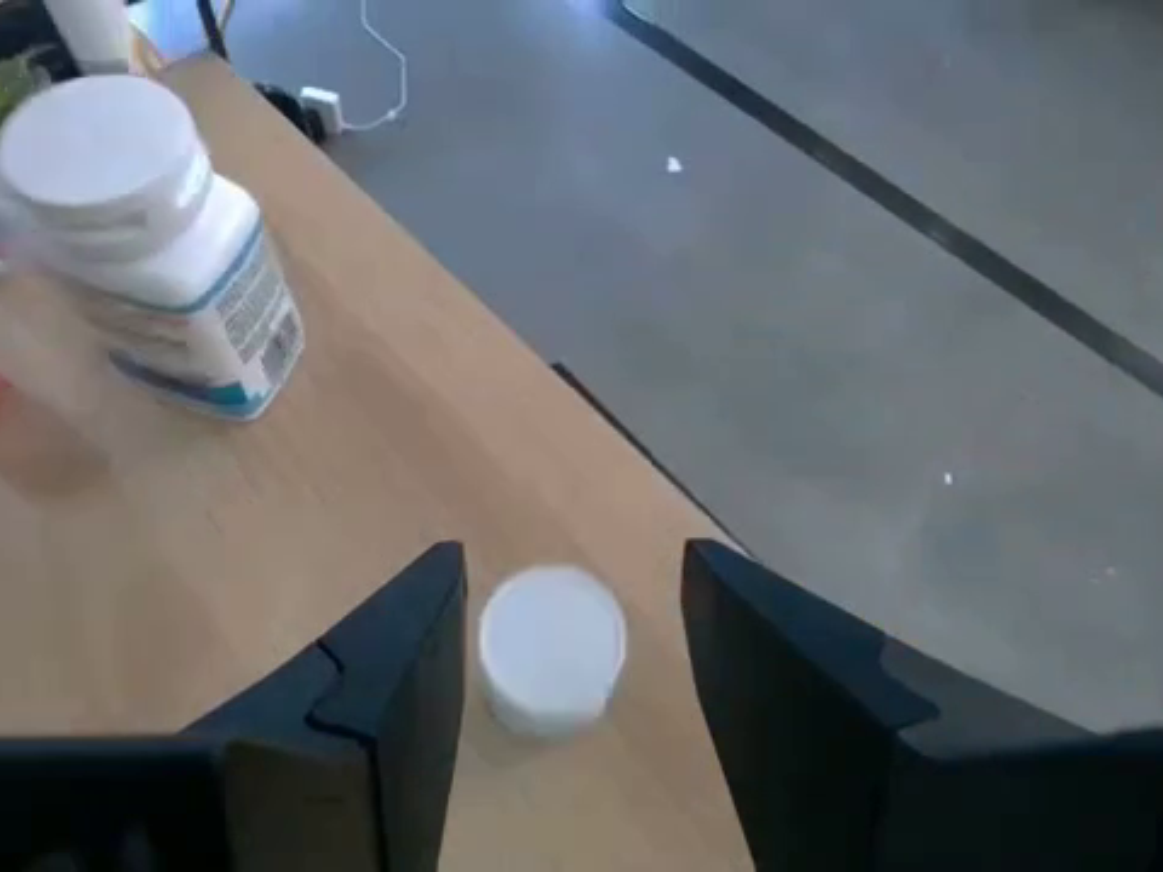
In comparison with the white cap @ (x=553, y=621), is the white bottle @ (x=153, y=243) positioned left or right in the photo? -> left
Is the white bottle @ (x=153, y=243) too wide to grasp if the fingers open to 24 millimetres? -> Yep
Judging by the image, which way, down or up, should the white cap @ (x=553, y=621) go to reach the white bottle @ (x=153, y=243)? -> up
